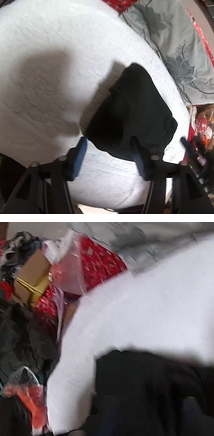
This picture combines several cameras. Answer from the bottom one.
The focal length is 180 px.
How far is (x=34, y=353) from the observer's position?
0.752 meters

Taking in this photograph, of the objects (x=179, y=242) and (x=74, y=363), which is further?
(x=74, y=363)

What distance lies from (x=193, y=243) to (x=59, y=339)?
701mm

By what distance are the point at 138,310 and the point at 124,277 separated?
0.794 ft

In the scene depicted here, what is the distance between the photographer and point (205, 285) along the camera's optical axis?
0.787 feet

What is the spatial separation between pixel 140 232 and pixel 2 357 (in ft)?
2.654

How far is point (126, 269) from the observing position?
658 mm

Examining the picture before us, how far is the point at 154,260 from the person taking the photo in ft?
1.416

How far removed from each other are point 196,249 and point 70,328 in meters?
0.612

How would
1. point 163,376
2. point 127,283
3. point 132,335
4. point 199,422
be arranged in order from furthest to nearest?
point 127,283
point 132,335
point 163,376
point 199,422

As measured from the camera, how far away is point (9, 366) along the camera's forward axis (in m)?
0.732

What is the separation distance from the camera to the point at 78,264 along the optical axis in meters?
0.732

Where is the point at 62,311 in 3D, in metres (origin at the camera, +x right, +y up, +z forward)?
(-0.225, 0.090, 0.857)

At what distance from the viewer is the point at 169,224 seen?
1.072 ft

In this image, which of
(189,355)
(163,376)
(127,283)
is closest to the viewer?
(163,376)

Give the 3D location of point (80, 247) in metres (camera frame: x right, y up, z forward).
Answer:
(-0.127, 0.340, 0.676)

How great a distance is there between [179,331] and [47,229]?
1.072 meters

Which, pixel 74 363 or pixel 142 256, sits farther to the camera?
pixel 74 363

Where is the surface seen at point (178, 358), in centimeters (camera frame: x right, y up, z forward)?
(9.6, -3.9, 22.0)

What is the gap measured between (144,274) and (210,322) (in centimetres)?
27.6

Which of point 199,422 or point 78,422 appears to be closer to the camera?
point 199,422

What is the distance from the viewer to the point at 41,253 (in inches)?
40.26

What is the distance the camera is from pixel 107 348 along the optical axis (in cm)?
39.7
